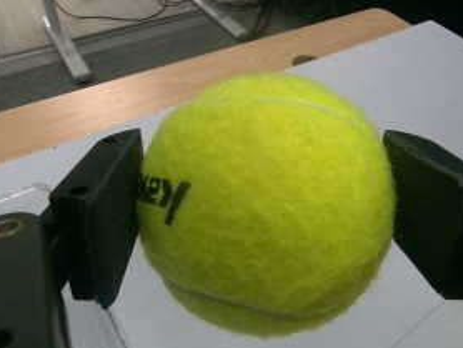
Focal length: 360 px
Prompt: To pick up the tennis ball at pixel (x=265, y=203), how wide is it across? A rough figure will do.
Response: I'd put it at 0.07 m.

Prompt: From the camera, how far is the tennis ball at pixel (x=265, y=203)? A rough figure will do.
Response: 0.08 m.

